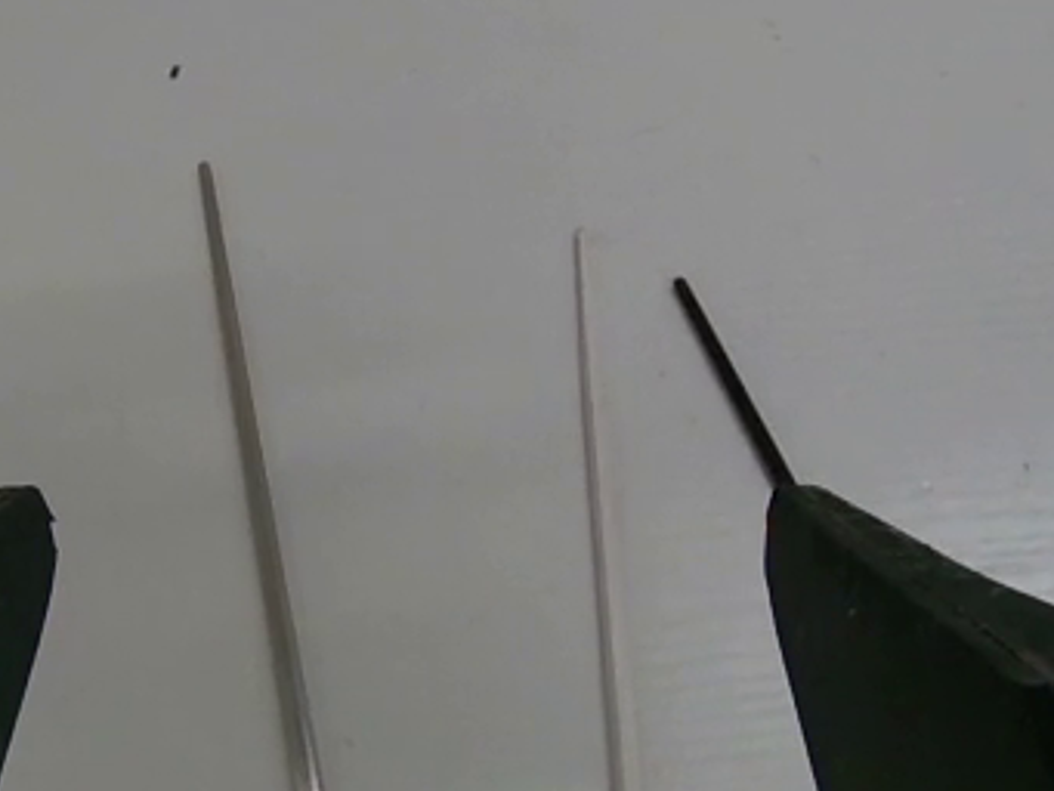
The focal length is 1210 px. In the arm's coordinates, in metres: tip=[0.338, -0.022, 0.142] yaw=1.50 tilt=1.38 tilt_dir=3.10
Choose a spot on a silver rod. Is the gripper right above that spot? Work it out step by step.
Silver rod: at (301, 752)
Where the gripper would land: (496, 732)
Offset right in the picture ≈ -0.043 m
Offset up in the picture ≈ -0.003 m
Picture right, in the arm's axes = (cos(yaw), sin(yaw)) = (cos(1.50), sin(1.50)) = (0.071, 0.997)
Picture up, in the arm's axes = (-sin(yaw), cos(yaw)) = (-0.997, 0.071)
Move = offset right · picture right + offset up · picture up = -0.043 · (0.071, 0.997) + (-0.003) · (-0.997, 0.071) = (0.000, -0.043) m
New position = tip + move = (0.338, -0.022) + (0.000, -0.043) = (0.338, -0.065) m
Length of the move = √(0.000² + (-0.043)²) = 0.043 m
Lined up (within 0.02 m)? 0.043 ≥ 0.02, so no
